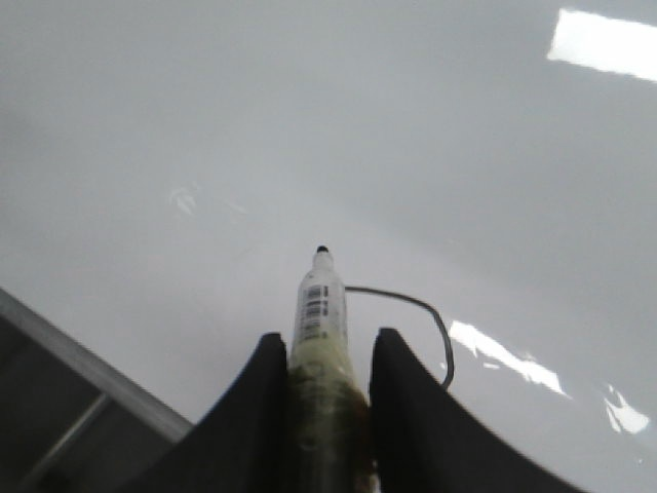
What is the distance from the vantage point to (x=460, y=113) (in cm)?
27.5

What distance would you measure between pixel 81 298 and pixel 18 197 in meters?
0.100

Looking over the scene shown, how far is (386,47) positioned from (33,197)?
294mm

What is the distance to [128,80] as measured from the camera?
14.07 inches

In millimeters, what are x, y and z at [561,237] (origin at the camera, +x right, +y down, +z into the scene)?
(116, 1, 258)

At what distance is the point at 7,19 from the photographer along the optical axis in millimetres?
403

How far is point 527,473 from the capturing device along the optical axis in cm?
6.5

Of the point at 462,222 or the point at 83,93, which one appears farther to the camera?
the point at 83,93

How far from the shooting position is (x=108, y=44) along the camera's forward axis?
14.33 inches

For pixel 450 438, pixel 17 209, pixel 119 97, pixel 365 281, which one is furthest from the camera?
pixel 17 209

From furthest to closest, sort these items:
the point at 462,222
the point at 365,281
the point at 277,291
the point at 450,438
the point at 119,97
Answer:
the point at 119,97 → the point at 277,291 → the point at 365,281 → the point at 462,222 → the point at 450,438

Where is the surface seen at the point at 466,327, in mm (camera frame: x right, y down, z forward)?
(73, 50, 275)

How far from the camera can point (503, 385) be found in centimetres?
26.9

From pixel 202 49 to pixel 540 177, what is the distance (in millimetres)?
226

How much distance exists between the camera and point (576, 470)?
25.7 centimetres

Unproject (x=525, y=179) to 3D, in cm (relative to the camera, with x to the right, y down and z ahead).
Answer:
(10.0, -2.9, 26.3)

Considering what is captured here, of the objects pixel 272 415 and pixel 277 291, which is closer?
pixel 272 415

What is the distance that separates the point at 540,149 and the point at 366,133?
0.094m

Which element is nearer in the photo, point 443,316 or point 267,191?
point 443,316

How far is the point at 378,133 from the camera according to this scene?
292mm

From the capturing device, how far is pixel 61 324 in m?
0.384

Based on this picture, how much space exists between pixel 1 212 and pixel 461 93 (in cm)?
36.6

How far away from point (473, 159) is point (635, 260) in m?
0.092
